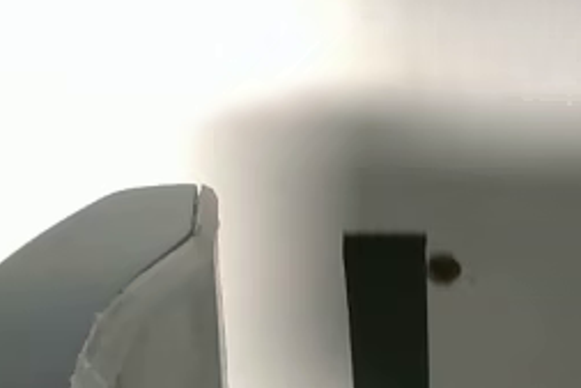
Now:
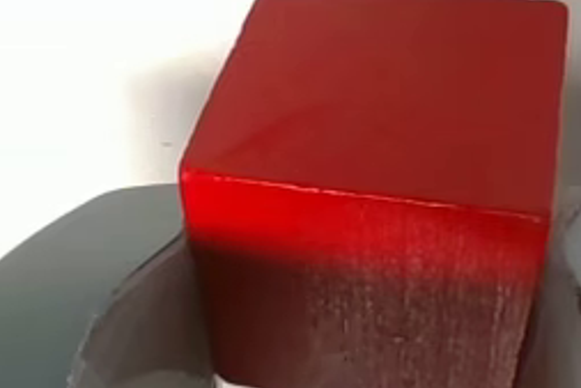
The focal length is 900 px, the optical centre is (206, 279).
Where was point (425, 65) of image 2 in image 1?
out of view
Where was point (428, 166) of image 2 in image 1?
out of view
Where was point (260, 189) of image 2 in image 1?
out of view
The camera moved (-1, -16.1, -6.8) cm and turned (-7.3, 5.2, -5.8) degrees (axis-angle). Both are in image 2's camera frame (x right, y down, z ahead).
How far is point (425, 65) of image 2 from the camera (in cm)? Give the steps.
In image 1: out of view, so can't triangulate
Depth by eye ≈ 10.7 cm
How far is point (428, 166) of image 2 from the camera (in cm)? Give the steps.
In image 1: out of view, so can't triangulate
Depth by eye ≈ 9.5 cm
